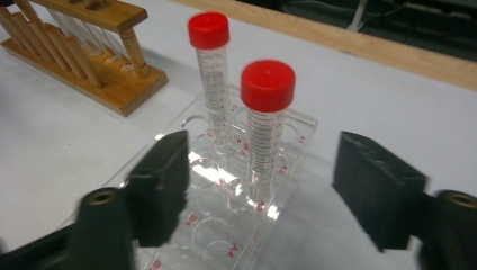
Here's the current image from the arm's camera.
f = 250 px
The red cap @ [269, 79]: how wide, in cm? No need to be exact. Number only.
=> 2
What's the z-distance of the red cap @ [269, 79] from the camera, in cm? No need to be exact. Number only.
=> 9
